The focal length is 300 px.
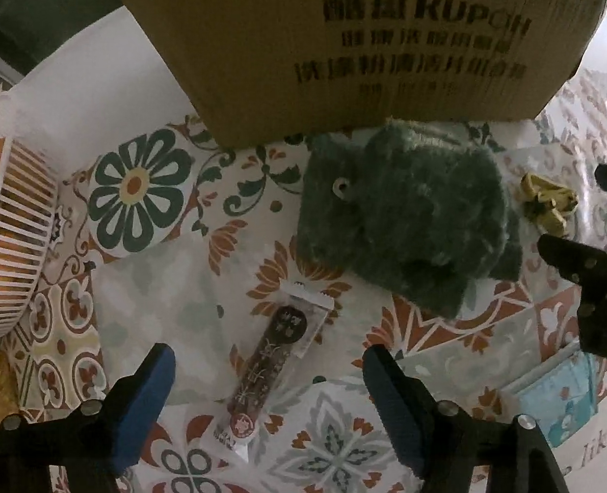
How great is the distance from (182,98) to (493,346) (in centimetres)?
27.2

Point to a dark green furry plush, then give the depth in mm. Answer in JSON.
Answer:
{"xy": [409, 210], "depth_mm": 132}

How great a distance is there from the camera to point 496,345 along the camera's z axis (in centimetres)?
14.4

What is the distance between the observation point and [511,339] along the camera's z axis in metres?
0.143

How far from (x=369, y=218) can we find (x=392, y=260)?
0.022 meters

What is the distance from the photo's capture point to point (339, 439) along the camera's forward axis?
0.141 m

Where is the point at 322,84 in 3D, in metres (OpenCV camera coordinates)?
(0.011, -0.080, 0.133)

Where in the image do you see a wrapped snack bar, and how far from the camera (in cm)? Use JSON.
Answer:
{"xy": [272, 368], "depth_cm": 13.9}

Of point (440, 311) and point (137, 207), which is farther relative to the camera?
point (137, 207)

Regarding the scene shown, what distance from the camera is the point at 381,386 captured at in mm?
95

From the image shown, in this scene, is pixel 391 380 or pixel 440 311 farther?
pixel 440 311

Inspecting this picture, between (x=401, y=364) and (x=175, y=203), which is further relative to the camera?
(x=175, y=203)

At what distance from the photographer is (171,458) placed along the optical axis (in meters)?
0.143

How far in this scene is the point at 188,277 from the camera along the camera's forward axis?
16.9 cm

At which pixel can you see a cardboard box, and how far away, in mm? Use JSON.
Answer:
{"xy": [346, 24], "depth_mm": 97}

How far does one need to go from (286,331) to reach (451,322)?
91 millimetres

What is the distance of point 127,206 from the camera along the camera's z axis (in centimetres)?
18.4

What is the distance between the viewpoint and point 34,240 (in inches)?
6.55

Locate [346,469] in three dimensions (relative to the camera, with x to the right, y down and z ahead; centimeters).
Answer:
(2.8, 12.4, 13.6)

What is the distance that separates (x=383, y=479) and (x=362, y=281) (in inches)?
4.65
